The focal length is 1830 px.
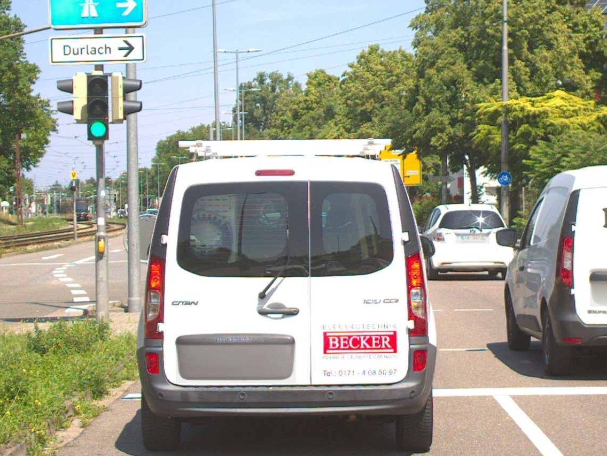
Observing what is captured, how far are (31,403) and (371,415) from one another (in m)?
2.66

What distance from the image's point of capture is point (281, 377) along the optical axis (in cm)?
1029

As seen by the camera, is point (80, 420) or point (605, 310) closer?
point (80, 420)

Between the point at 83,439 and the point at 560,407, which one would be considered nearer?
the point at 83,439

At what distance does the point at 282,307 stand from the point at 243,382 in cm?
47

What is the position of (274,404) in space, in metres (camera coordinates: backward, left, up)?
(-10.12, 0.16, -0.97)

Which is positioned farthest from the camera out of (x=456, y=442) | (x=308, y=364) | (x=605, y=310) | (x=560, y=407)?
(x=605, y=310)

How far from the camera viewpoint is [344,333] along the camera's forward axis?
10199 millimetres

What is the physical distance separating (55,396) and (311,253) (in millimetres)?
3001

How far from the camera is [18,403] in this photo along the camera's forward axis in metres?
11.5

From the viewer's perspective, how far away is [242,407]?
10.1 metres

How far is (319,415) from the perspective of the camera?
10.2 metres

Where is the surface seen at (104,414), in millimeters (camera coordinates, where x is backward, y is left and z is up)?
(-13053, 1416, -1314)

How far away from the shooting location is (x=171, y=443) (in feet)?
34.6

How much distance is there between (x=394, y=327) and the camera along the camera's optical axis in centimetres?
1022

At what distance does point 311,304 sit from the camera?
1021 centimetres

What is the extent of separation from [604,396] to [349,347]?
433 cm

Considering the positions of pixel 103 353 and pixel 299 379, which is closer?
pixel 299 379

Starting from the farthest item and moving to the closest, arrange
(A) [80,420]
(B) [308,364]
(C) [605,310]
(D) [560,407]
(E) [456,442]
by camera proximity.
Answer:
(C) [605,310] → (D) [560,407] → (A) [80,420] → (E) [456,442] → (B) [308,364]

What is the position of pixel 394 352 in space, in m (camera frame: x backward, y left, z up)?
(-10.22, -0.51, -0.69)

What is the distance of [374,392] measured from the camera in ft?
33.5

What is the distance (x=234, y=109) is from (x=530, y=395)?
142 ft

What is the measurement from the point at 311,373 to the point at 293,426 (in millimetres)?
321
